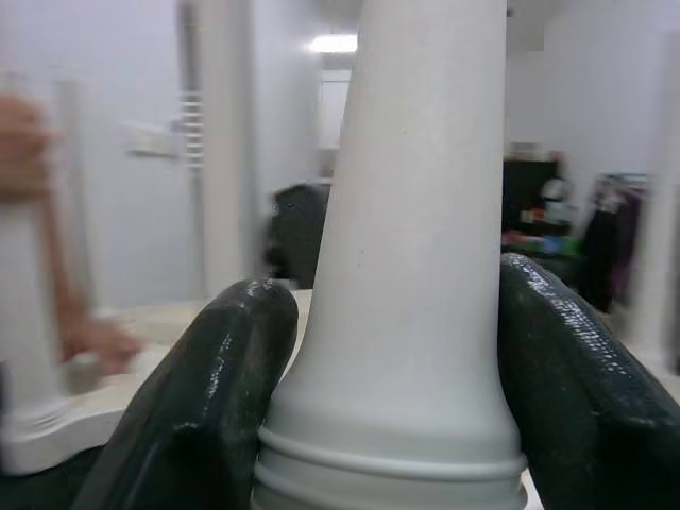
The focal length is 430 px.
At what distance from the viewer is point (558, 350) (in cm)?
6.4

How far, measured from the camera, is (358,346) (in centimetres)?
7.0

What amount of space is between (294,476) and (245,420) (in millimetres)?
11

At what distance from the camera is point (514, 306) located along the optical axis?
2.92 inches

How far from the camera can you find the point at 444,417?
6.5 cm

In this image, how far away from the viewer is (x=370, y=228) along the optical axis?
74 millimetres

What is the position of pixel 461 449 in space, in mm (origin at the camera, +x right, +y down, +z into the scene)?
(16, 30, 63)

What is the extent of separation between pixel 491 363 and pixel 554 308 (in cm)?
1.4

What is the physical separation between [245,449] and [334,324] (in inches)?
0.94

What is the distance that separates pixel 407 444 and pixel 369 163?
1.82 inches

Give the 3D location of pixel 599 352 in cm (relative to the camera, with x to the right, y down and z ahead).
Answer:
(3.5, 1.4, 6.0)

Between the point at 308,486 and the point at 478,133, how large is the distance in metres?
0.065

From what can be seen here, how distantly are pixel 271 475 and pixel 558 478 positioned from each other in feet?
0.141

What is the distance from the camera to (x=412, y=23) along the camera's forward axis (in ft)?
0.253

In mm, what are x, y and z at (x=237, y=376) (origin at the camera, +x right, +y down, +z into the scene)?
(-17, 19, 62)

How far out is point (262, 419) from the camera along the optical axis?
7.3 centimetres

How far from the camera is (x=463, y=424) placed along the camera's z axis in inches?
2.56

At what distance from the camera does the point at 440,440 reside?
0.063 meters
